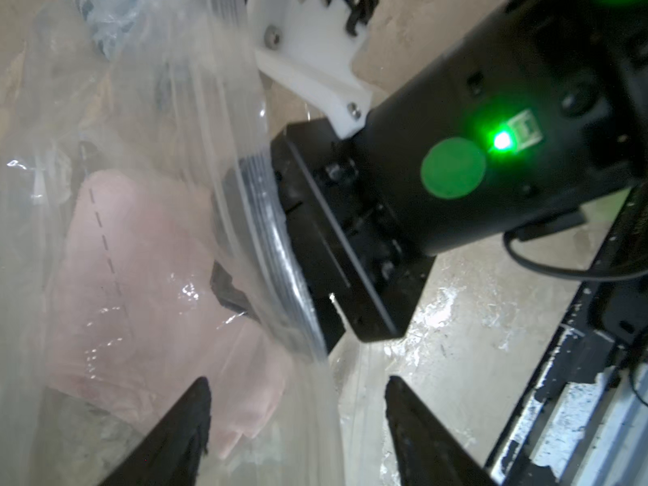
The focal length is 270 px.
Point (609, 457) appears at a camera distance of 21.3 cm.
Point (507, 380) appears at a camera distance of 22.2 cm.
Point (618, 365) appears at a camera distance of 22.5 cm.
Point (442, 16) appears at a camera distance of 27.7 cm.
Point (516, 228) appears at a camera distance of 8.2 cm.
Point (352, 186) appears at a camera distance of 8.7 cm.
Point (616, 266) has a depth from the camera of 23.5 cm.
The distance from point (352, 186) to point (507, 380) is 22.1 cm.
